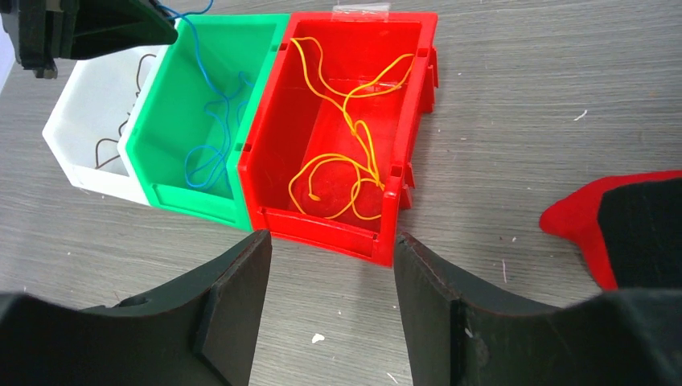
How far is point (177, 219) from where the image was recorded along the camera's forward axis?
0.361m

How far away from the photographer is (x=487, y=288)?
85mm

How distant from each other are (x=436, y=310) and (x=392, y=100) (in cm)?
26.2

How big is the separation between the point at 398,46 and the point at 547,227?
17.7 centimetres

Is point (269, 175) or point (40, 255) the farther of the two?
point (40, 255)

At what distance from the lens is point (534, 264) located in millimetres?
250

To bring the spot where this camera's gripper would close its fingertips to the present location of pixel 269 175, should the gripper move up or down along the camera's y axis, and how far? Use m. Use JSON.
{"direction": "up", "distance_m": 0.035}

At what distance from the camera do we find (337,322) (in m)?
0.280

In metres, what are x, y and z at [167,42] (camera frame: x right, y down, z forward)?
(-0.127, -0.117, 0.259)

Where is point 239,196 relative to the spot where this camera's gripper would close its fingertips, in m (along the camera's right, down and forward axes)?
(-0.074, -0.019, 0.125)

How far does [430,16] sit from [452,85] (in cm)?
7.9

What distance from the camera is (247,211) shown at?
11.05 inches

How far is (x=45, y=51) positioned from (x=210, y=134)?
183 mm

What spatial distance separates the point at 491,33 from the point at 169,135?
0.314m

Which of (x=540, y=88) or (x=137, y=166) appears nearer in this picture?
(x=540, y=88)

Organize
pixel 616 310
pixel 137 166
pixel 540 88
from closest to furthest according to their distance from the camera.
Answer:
pixel 616 310
pixel 540 88
pixel 137 166

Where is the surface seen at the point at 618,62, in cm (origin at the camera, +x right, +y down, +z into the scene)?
(22.3, -10.7, 27.2)

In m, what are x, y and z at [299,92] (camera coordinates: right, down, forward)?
(-0.032, -0.091, 0.301)

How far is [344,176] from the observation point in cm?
31.1

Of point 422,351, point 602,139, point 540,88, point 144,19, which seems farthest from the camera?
point 540,88

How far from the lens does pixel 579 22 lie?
0.954 feet

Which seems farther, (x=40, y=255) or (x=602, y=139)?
(x=40, y=255)

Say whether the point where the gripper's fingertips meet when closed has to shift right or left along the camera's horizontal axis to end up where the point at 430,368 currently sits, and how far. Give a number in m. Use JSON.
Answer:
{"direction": "right", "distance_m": 0.028}

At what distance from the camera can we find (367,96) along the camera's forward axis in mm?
328

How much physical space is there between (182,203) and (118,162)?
0.151m

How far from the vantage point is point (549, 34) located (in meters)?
0.296

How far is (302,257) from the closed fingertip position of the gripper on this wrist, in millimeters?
162
